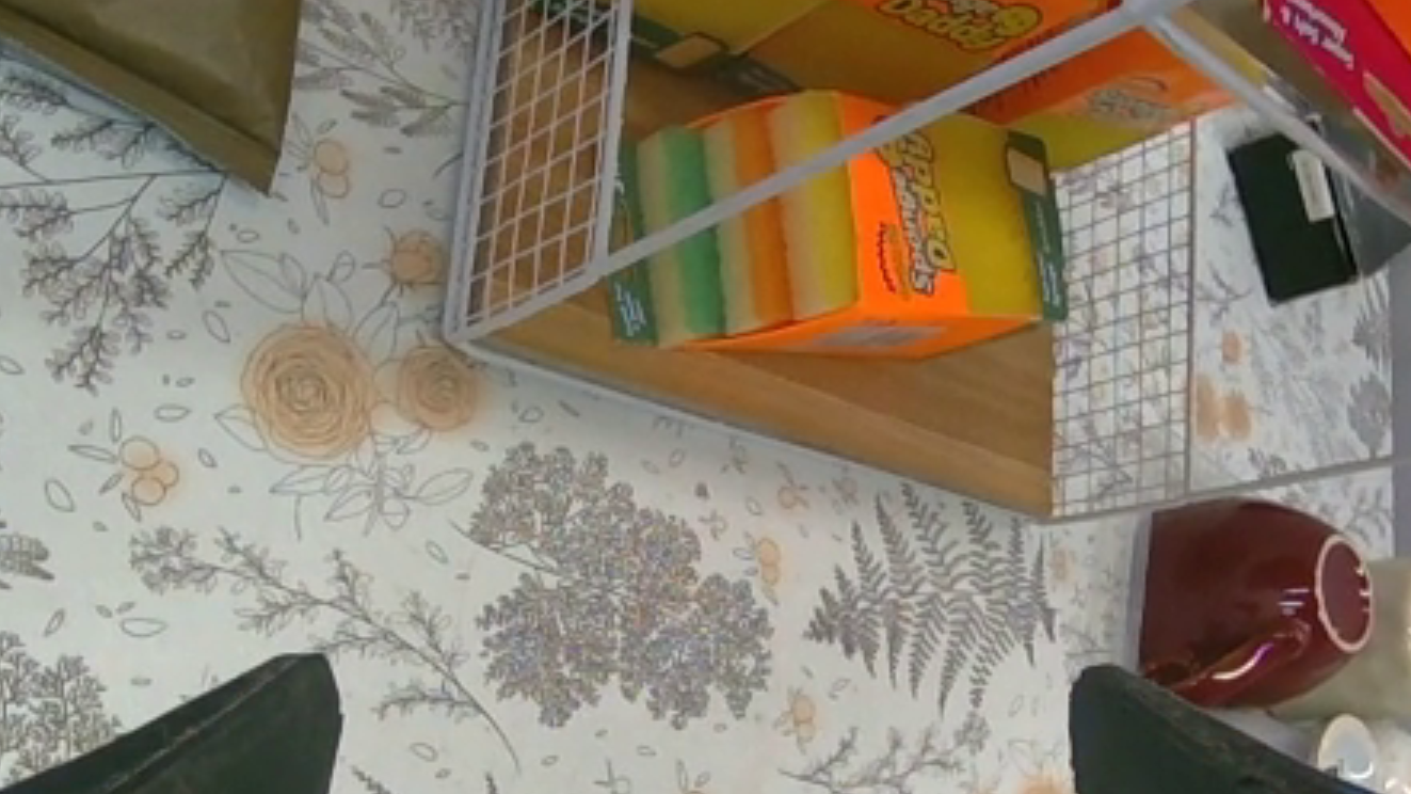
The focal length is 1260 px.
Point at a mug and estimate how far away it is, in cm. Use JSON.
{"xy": [1259, 597], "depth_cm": 57.5}
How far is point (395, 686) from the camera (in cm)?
36.6
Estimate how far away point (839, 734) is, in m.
0.478
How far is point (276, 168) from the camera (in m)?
0.347
